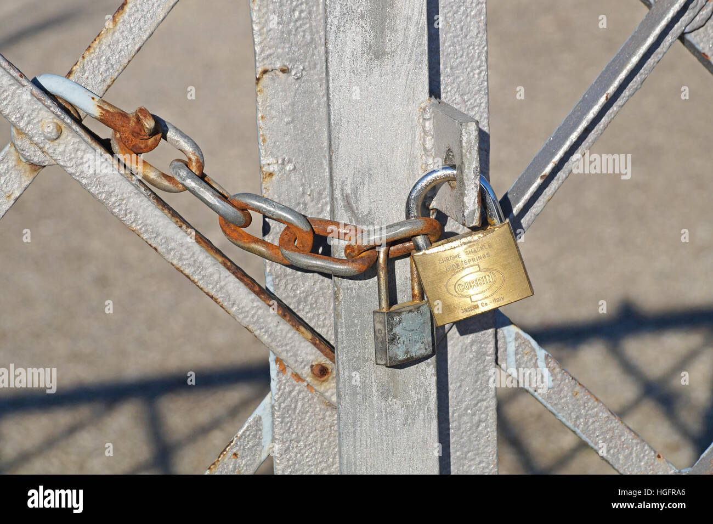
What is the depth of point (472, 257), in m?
1.241
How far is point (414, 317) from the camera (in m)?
1.241
